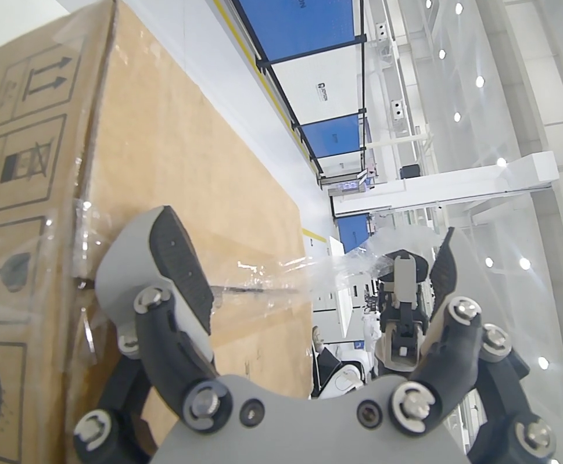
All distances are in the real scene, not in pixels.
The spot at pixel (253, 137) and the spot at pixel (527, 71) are 8.4 m apart.
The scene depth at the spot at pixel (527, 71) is 6.2 m.
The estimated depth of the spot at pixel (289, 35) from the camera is 2.6 m.
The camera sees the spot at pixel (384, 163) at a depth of 8.9 m.
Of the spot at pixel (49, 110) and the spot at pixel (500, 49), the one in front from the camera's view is the spot at pixel (49, 110).
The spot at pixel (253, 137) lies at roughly 2.6 m from the camera.
